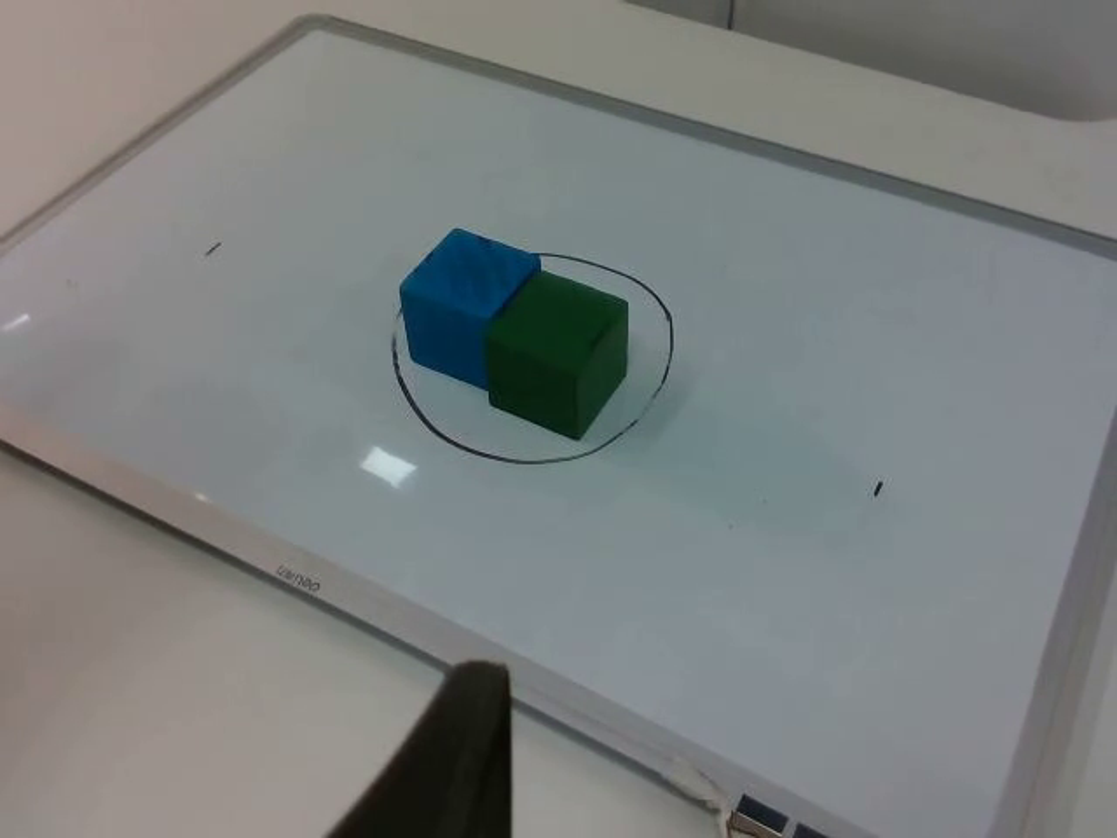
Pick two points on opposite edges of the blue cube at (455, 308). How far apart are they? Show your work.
Actual size ≈ 6.7 cm
Edge pixels: (430, 366), (487, 239)
Size in the image = √((487 - 430)² + (366 - 239)²) = 139 px
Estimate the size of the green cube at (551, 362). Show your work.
Actual size ≈ 6.7 cm
Edge pixels: (529, 419), (583, 284)
Size in the image = √((583 - 529)² + (419 - 284)²) = 145 px
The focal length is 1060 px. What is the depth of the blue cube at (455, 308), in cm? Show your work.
Distance from the camera = focal length × actual size / size in the image = 1060 × 6.7 / 139 = 51.1 cm
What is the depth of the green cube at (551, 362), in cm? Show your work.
Distance from the camera = focal length × actual size / size in the image = 1060 × 6.7 / 145 = 49.0 cm
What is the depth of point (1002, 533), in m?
0.460
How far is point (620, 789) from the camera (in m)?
0.391
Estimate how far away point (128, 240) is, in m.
0.603
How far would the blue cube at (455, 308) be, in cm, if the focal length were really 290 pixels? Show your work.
Distance from the camera = focal length × actual size / size in the image = 290 × 6.7 / 139 = 14.0 cm
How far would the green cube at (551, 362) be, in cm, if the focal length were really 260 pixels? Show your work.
Distance from the camera = focal length × actual size / size in the image = 260 × 6.7 / 145 = 12.0 cm
